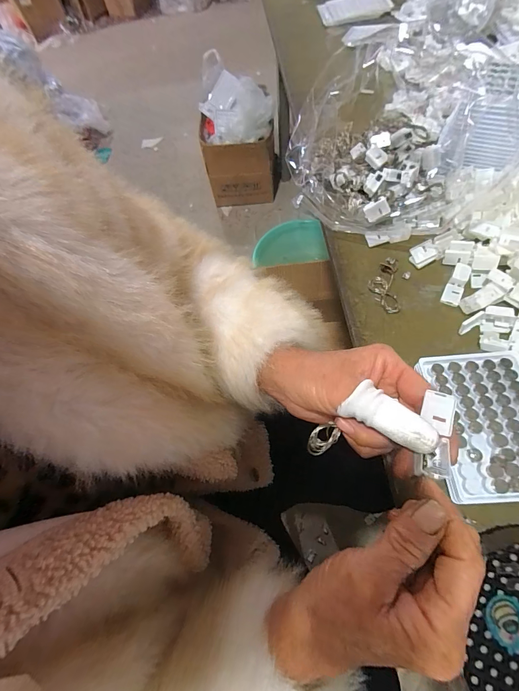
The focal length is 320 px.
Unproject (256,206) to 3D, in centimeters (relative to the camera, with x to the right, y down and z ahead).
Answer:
(-1.2, -64.0, 146.6)

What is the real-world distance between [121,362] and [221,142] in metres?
1.316

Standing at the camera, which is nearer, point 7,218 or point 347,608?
point 7,218

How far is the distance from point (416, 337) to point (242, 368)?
0.689 ft

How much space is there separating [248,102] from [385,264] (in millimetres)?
1175

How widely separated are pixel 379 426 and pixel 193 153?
194.8 centimetres

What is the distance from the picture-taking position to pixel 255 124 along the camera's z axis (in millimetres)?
1207

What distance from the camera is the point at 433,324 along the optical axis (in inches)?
13.98

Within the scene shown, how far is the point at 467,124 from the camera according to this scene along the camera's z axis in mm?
403

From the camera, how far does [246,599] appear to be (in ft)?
0.707

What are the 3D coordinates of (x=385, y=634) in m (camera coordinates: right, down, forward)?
(0.062, 0.143, 0.158)

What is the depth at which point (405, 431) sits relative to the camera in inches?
7.86

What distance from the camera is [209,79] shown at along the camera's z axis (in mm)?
1296

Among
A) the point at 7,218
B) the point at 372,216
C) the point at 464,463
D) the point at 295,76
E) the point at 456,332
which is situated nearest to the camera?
the point at 7,218

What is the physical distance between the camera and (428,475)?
19.3 cm

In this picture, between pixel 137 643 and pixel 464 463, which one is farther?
pixel 464 463

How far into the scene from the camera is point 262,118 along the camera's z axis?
3.919 feet

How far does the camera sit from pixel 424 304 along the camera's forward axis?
1.216 feet

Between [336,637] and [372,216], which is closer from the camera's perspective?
[336,637]

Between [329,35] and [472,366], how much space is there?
797mm

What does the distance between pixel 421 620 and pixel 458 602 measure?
0.020 meters

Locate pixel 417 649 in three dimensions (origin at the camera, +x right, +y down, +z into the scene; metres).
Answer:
(0.075, 0.145, 0.152)

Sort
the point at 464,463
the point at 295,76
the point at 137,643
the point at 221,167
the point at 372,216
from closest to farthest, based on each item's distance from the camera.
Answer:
the point at 137,643 → the point at 464,463 → the point at 372,216 → the point at 295,76 → the point at 221,167
